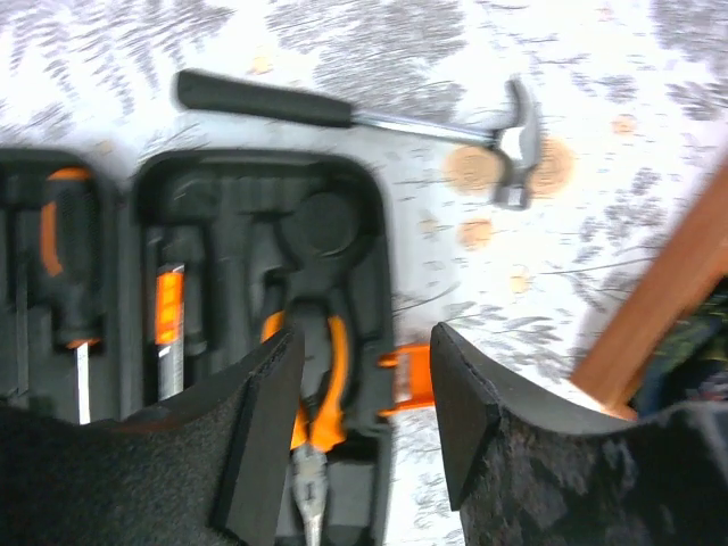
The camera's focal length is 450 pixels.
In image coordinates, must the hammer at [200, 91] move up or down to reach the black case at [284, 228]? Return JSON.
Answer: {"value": "down"}
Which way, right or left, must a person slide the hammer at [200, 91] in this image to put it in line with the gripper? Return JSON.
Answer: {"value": "right"}
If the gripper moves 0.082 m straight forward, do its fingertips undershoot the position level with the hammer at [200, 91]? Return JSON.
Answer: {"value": true}
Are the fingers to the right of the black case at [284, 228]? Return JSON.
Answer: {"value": true}
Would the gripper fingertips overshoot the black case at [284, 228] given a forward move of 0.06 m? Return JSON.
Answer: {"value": false}
